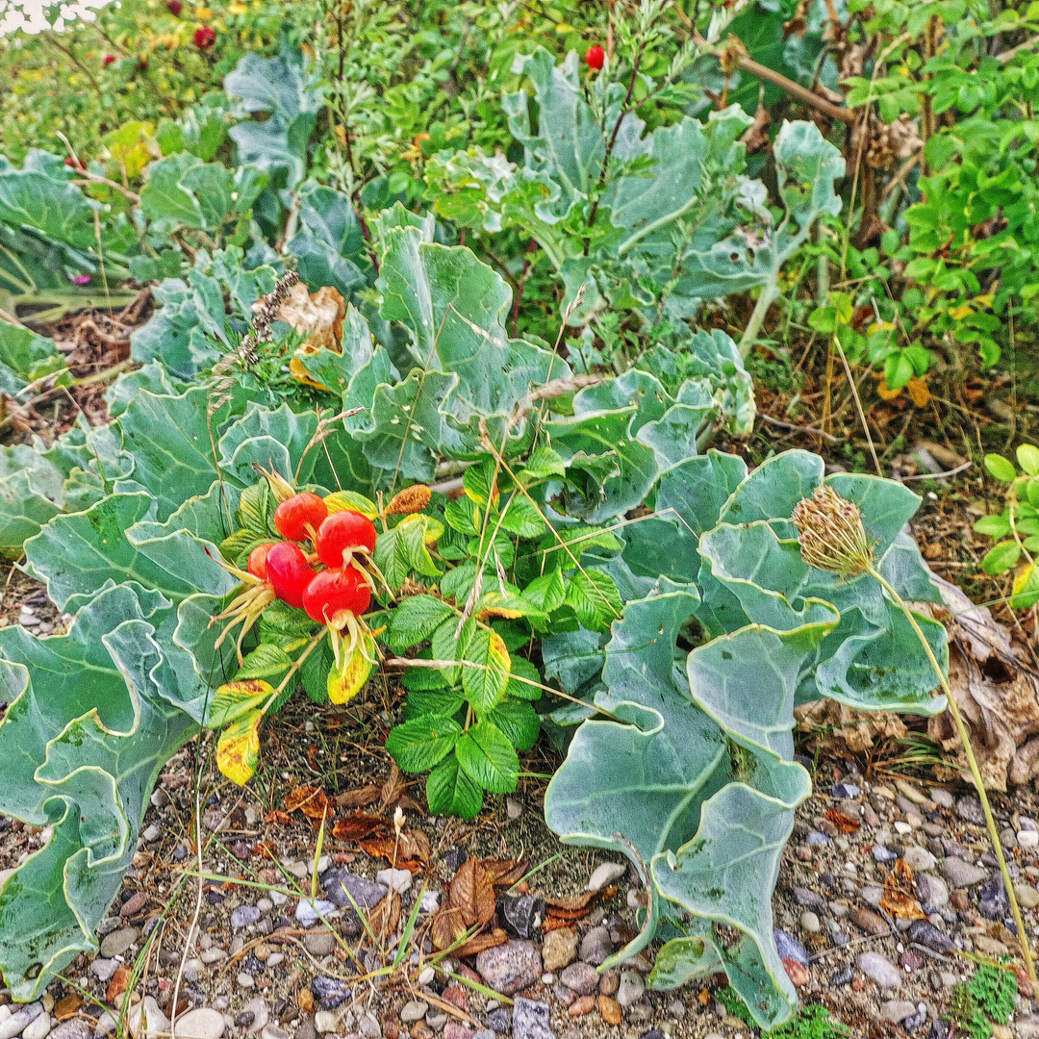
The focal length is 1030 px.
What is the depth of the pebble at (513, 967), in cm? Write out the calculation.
Opposite edges: (483, 980), (539, 950)
Physical size ~ 2.4 cm
Size in pixels = sqrt((539 - 483)**2 + (980 - 950)**2) = 64 px
Depth = focal length * physical size / size in pixels = 1030 * 2.4 / 64 = 38.6 cm
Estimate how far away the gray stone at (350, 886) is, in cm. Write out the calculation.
Opposite edges: (321, 878), (378, 902)
Physical size ~ 2.6 cm
Size in pixels = sqrt((378 - 321)**2 + (902 - 878)**2) = 62 px
Depth = focal length * physical size / size in pixels = 1030 * 2.6 / 62 = 43.2 cm
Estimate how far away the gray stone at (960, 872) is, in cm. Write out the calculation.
Opposite edges: (941, 861), (982, 881)
Physical size ~ 1.9 cm
Size in pixels = sqrt((982 - 941)**2 + (881 - 861)**2) = 46 px
Depth = focal length * physical size / size in pixels = 1030 * 1.9 / 46 = 42.5 cm
